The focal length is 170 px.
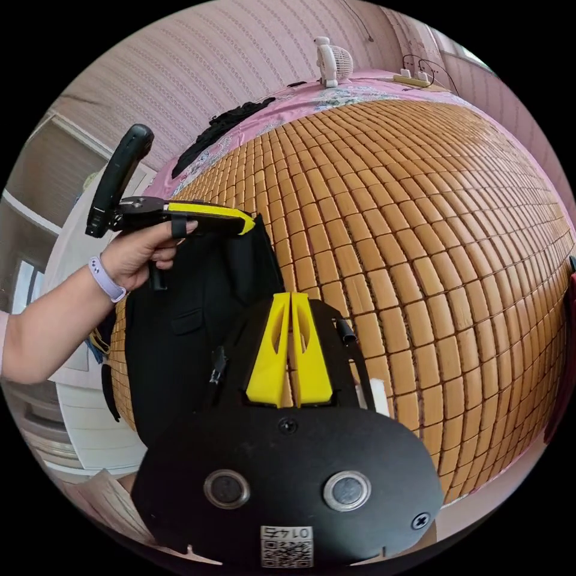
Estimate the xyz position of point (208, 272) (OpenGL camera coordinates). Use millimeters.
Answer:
(-131, 35, -255)

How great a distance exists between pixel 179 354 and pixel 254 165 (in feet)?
1.34

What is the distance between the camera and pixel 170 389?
0.23 meters

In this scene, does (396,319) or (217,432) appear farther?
(396,319)

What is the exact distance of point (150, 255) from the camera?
0.16 meters

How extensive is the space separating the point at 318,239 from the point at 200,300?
0.20 meters

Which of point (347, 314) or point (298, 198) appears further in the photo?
point (298, 198)

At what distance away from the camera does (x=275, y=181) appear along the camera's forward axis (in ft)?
0.83

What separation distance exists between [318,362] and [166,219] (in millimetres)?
208

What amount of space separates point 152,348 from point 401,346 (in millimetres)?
424

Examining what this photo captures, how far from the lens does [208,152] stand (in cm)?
52.3

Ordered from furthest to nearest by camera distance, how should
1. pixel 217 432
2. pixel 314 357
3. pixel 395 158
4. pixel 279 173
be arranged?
1. pixel 279 173
2. pixel 395 158
3. pixel 314 357
4. pixel 217 432

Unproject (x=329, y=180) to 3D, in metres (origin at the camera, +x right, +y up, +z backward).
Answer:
(0.059, 0.163, -0.207)

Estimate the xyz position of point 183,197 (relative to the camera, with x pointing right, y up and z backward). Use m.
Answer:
(-0.356, 0.327, -0.447)

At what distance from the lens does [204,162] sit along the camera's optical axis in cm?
49.3

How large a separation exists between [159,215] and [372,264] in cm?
23.7

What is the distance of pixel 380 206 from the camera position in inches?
6.59

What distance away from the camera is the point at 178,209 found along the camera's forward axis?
15.5 centimetres

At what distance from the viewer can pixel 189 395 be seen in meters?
0.21

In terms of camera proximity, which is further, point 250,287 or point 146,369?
point 146,369

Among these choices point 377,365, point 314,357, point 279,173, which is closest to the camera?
point 314,357

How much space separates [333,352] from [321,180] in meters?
0.24

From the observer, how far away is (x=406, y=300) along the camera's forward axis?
13.2 centimetres
